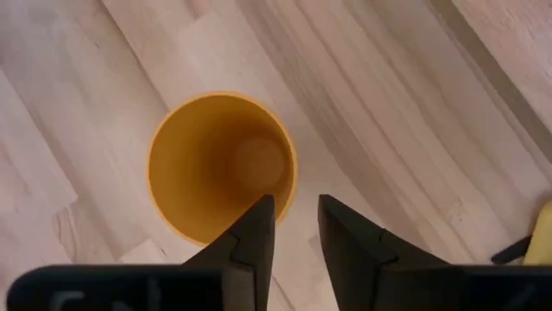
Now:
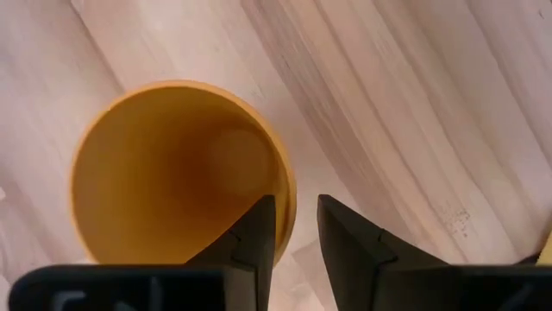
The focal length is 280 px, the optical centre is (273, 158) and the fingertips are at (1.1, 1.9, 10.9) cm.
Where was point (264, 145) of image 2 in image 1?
[280, 150]
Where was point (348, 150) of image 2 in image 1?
[352, 152]
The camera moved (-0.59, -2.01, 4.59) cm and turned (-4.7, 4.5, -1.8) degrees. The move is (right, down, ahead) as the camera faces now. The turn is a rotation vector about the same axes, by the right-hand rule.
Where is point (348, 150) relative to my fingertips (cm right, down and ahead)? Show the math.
Match in image 1: (352, 152)
Lens distortion: small
Without the rotation = (352, 152) rotated by (4.7, -4.5, 1.8) degrees = (330, 131)
Parallax in y = 131 − 150 = -19 px
Pixels from centre = 131 − 158 = -27 px
Depth = (focal length × move down − pixels from centre × move ahead) / parallax = (280 × (-2.01) − (-27) × 4.59) / (-19) = (-562.8 − (-123.93)) / (-19) = -438.87 / (-19) = 23.1 cm
Right of the camera = (x − centre x) × depth / focal length = (348 − 273) × 23.1 / 280 = 6.2 cm
Down from the camera = (y − centre y) × depth / focal length = (150 − 158) × 23.1 / 280 = -0.7 cm
Offset = (right, down, depth) − fingertips = (6.2, -0.7, 23.1) − (1.1, 1.9, 10.9) = (5.1, -2.6, 12.2) cm
Is that point where the fingertips would close? no
